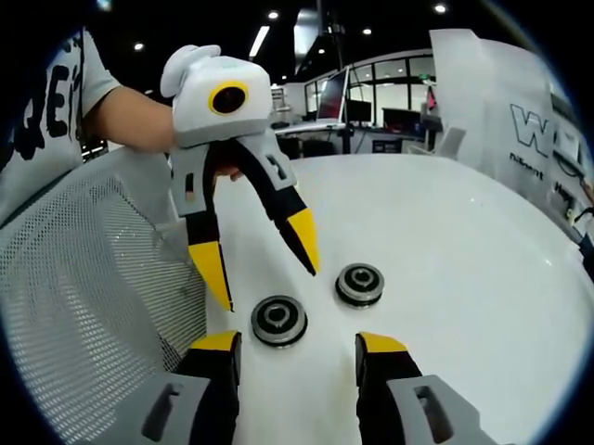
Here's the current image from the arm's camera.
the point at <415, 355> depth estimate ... 11.4 cm.
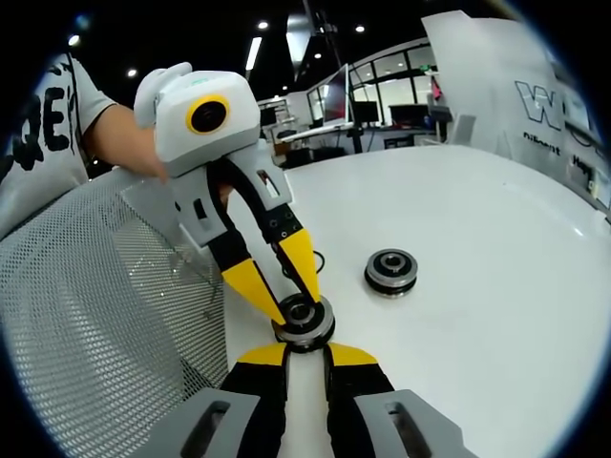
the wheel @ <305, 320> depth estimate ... 12.0 cm.
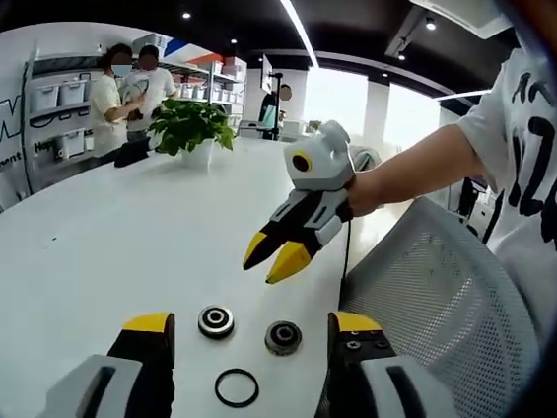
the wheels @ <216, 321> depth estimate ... 20.4 cm.
